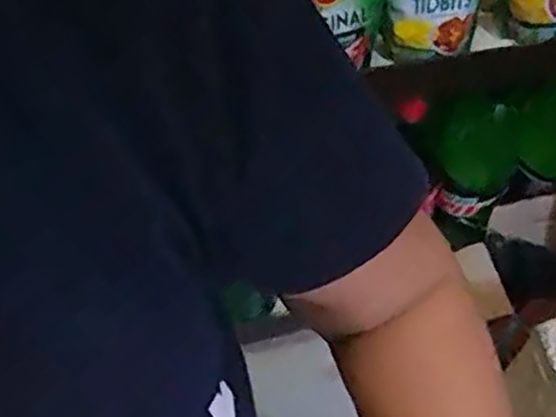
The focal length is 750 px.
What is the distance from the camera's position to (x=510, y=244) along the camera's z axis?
2.829 feet

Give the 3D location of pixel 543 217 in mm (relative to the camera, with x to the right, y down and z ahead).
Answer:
(318, 10, 861)

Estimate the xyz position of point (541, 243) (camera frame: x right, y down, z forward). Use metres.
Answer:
(0.320, 0.043, 0.876)

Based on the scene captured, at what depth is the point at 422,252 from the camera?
0.35 m

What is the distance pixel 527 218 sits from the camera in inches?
33.59

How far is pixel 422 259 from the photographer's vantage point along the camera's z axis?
343mm

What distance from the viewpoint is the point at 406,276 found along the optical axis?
13.01 inches

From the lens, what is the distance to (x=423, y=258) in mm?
345

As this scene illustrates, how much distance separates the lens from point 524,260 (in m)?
0.87

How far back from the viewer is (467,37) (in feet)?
2.12

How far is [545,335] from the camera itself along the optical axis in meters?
0.65

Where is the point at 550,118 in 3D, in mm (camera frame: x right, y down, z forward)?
(303, -100, 799)

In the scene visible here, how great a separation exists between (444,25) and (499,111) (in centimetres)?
19.3
